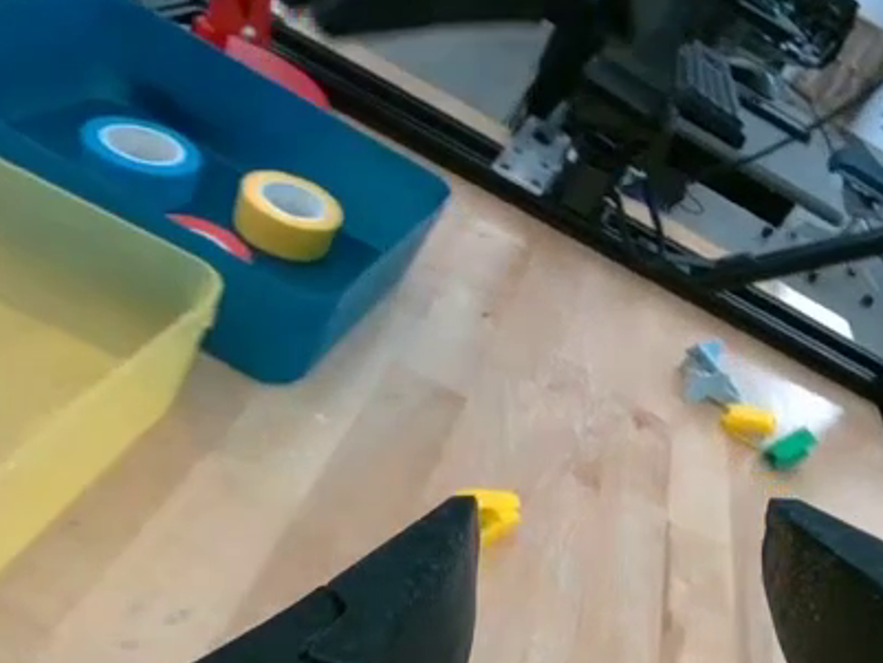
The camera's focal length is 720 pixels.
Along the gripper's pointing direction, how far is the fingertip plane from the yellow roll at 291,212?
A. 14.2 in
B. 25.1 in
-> A.
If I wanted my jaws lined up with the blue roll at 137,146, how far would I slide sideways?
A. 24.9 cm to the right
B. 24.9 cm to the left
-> B.
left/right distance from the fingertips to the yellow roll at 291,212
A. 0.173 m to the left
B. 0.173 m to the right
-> A.
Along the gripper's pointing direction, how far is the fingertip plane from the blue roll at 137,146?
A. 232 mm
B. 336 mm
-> B.
